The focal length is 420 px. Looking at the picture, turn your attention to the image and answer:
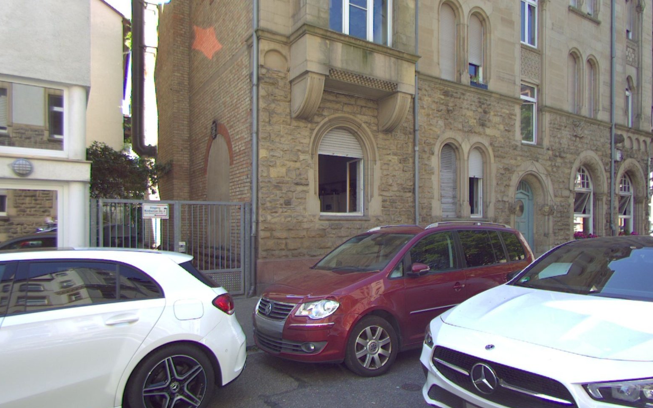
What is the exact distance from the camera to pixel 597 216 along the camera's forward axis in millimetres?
16573

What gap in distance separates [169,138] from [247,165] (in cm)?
534

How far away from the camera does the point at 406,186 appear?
36.0 ft

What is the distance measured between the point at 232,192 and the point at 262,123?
1.95 m

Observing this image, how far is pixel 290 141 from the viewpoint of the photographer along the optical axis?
9.18 m

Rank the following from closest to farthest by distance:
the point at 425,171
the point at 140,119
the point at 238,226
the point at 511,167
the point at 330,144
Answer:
the point at 238,226 < the point at 330,144 < the point at 425,171 < the point at 511,167 < the point at 140,119

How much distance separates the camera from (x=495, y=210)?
12981 mm

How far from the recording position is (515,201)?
52.3 ft

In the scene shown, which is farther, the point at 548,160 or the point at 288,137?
the point at 548,160

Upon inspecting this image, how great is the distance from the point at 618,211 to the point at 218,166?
1881 cm

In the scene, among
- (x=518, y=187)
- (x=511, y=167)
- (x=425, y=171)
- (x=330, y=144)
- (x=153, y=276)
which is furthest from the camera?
(x=518, y=187)

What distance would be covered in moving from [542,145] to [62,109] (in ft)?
46.3

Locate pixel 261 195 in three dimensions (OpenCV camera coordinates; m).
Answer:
(-1.37, -0.16, 8.70)

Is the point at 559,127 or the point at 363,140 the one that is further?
the point at 559,127

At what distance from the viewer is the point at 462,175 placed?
40.2 feet

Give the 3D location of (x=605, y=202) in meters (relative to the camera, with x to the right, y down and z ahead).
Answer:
(11.15, -0.05, 16.87)

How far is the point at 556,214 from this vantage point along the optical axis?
14923 mm

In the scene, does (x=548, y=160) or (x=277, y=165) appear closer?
(x=277, y=165)

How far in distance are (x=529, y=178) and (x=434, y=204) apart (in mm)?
4983

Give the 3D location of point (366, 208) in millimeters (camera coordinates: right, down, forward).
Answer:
(988, 105, 10291)

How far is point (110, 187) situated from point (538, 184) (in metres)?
13.9

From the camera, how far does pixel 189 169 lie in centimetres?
1304

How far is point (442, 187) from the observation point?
12.0m
